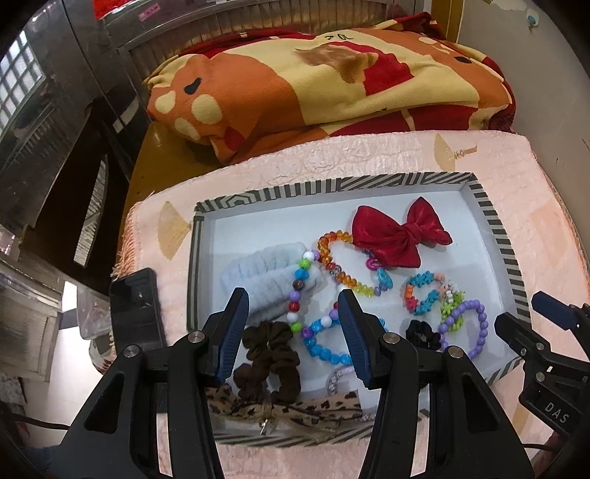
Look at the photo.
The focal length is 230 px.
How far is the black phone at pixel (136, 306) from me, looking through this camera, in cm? 19.9 cm
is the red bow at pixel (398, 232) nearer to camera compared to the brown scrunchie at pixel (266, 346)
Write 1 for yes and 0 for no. 0
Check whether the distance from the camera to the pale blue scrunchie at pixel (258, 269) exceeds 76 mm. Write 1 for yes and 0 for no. 1
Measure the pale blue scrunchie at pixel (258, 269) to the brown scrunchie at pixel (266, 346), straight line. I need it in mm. 63 mm
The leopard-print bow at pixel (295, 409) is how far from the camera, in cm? 13.5 cm
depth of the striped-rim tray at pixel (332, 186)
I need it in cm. 21.8 cm
